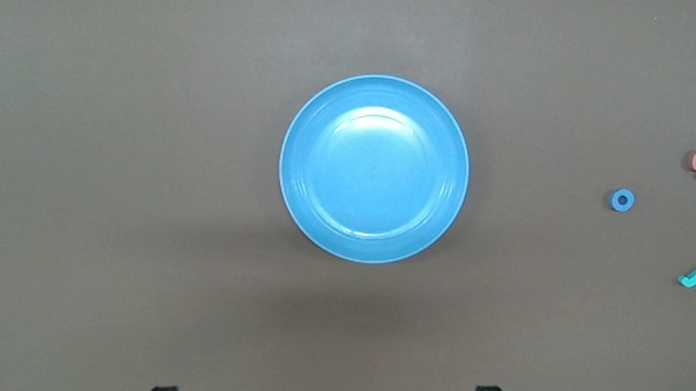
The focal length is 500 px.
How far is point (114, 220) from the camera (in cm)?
55.1
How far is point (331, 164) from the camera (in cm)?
54.0
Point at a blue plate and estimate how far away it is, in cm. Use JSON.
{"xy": [375, 154], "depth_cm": 54.0}
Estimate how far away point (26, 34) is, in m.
0.520
